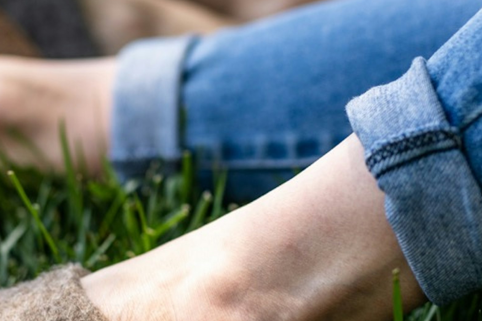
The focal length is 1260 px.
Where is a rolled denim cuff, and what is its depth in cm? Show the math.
Location: (428, 188)
Edges: (386, 86), (473, 289)
Span in the image = sqrt((473 - 386)**2 + (289 - 86)**2) = 221 px
True span ~ 9.7 cm
Distance = focal length * true span / span in the image = 1260 * 9.7 / 221 = 55.3 cm
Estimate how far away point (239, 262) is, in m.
0.60
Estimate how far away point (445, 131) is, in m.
0.54
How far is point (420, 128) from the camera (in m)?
0.54
